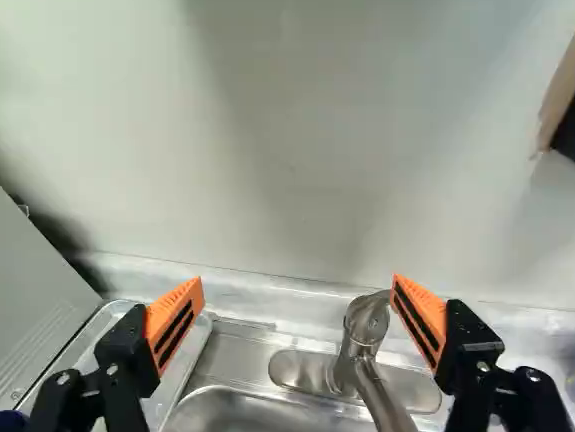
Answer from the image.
need distance the faucet at [364, 344] to the spot at [77, 349]
A. 308.0 cm B. 167.8 cm C. 91.4 cm D. 49.8 cm
Answer: D
How long would a straight line from the spot at [429, 284] to the spot at [75, 30] be?
A. 32.6 cm B. 86.7 cm C. 53.2 cm D. 20.0 cm
Answer: C
Tell me how far into the scene the faucet at [364, 344] sits, measured from the camera.
A. 25.4 cm B. 44.4 cm C. 14.6 cm
Answer: A
What depth would a depth sensor at the camera report for the spot at [352, 421]?
A. 9.7 cm B. 32.5 cm C. 17.7 cm
Answer: B
Please tell me the depth of the spot at [533, 382] as seen from the camera.
A. 19.5 cm B. 8.9 cm
Answer: B
Estimate the real-world distance between the spot at [352, 421] and the spot at [488, 113].
A. 41.4 cm B. 10.1 cm C. 5.0 cm D. 20.4 cm
Answer: A
What's the distance from my viewpoint to the spot at [38, 63]?
A. 15.9 cm B. 27.7 cm
Answer: B
What distance is the spot at [77, 349] from the camera at?
A. 68.8 cm B. 15.7 cm C. 25.6 cm D. 42.0 cm
Answer: D
